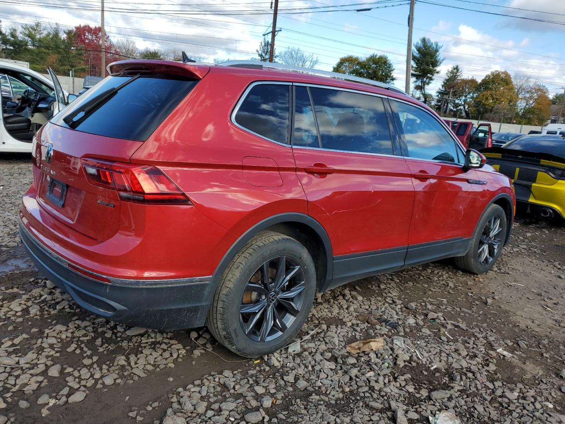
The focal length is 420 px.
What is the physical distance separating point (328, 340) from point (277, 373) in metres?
0.55

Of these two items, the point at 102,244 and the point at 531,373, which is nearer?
the point at 102,244

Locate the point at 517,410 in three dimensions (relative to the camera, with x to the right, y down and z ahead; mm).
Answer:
(1399, 1182, 2497)

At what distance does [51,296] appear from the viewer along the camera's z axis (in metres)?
3.30

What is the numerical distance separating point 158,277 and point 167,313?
0.77 ft

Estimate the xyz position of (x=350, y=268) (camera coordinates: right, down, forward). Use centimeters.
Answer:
(51, 43, 316)

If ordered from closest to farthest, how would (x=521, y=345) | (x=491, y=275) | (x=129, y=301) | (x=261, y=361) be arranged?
1. (x=129, y=301)
2. (x=261, y=361)
3. (x=521, y=345)
4. (x=491, y=275)

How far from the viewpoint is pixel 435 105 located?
76.3 metres

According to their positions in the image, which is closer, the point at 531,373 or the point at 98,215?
the point at 98,215

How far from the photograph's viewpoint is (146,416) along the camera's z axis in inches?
86.7

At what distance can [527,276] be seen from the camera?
4869 mm

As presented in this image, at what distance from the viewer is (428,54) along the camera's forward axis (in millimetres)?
67179

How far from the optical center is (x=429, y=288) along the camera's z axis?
4240 millimetres

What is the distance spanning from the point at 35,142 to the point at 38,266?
95 centimetres

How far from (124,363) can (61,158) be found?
130cm

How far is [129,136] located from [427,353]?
8.07 feet

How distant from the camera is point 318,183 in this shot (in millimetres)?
2786

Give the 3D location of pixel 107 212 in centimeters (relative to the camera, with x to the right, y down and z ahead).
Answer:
(-91, 0, 219)

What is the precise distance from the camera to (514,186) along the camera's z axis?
6973 mm

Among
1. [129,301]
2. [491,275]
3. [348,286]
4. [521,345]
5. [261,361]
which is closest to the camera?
[129,301]

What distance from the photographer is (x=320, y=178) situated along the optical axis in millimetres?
2803

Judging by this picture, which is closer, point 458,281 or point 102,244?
point 102,244

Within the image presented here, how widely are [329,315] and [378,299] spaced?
620 millimetres
